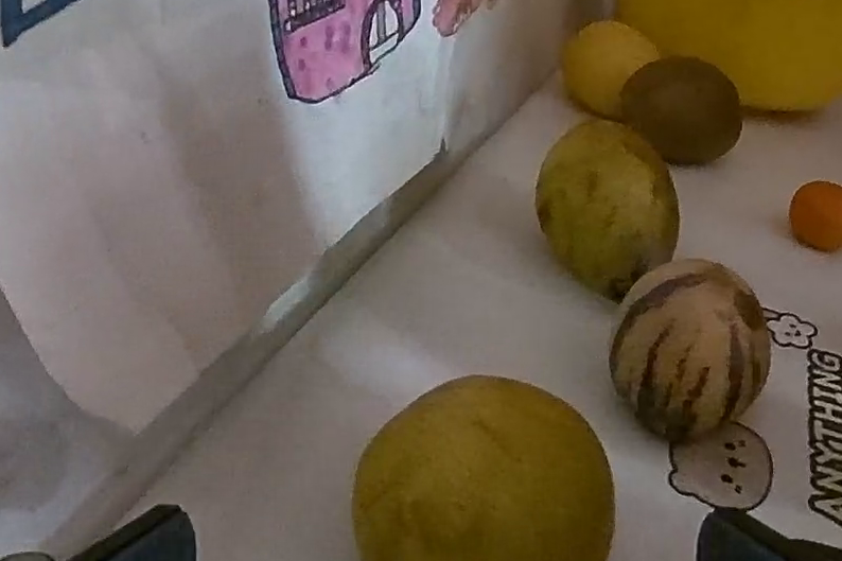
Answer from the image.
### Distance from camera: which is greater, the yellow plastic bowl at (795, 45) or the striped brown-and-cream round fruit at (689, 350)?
yellow plastic bowl

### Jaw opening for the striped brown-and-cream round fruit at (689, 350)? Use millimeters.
47

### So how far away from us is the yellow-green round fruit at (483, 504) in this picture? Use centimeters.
13.1

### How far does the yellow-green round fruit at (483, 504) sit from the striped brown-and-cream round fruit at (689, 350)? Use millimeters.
95

